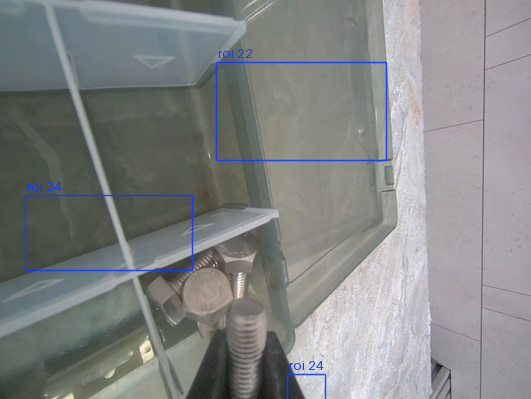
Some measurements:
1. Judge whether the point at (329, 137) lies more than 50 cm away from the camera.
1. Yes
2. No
2. No
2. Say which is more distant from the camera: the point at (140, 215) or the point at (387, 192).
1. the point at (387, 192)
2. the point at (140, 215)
1. the point at (387, 192)
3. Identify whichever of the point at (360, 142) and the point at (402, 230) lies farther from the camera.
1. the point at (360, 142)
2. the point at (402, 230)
2. the point at (402, 230)
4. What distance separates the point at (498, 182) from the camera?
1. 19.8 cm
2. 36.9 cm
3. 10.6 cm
2. 36.9 cm
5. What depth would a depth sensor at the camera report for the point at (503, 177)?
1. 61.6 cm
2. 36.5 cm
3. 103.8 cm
2. 36.5 cm
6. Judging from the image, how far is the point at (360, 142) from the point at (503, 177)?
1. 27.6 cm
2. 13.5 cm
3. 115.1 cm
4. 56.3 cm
1. 27.6 cm
